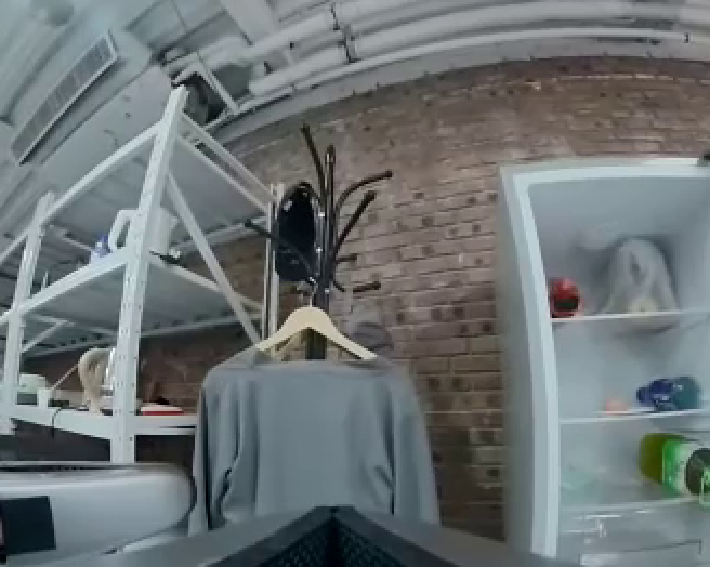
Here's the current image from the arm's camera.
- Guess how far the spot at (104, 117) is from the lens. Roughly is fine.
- 155 centimeters.
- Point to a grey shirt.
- (314, 440)
